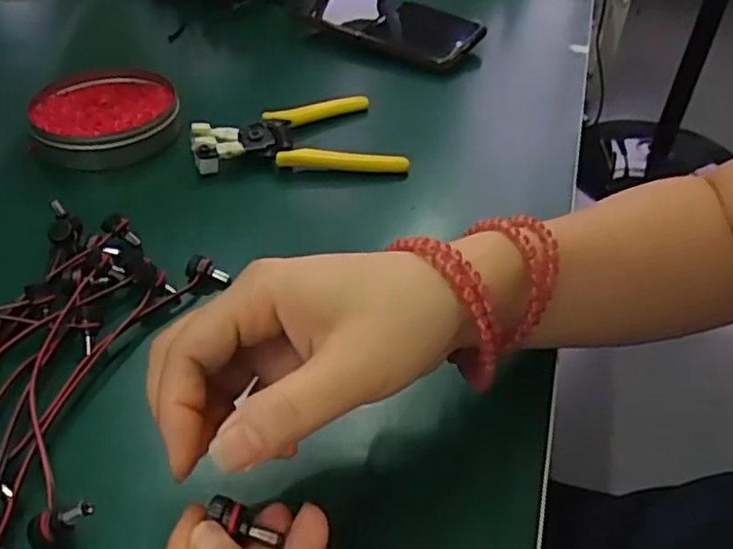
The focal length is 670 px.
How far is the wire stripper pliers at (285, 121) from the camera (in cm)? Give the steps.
Opposite edges: (193, 162), (410, 161)
Real size across the view ≈ 14.8 cm
Apparent size = sqrt((410 - 193)^2 + (162 - 161)^2) = 217 px
Distance from the camera = focal length * real size / apparent size = 670 * 14.8 / 217 = 45.7 cm
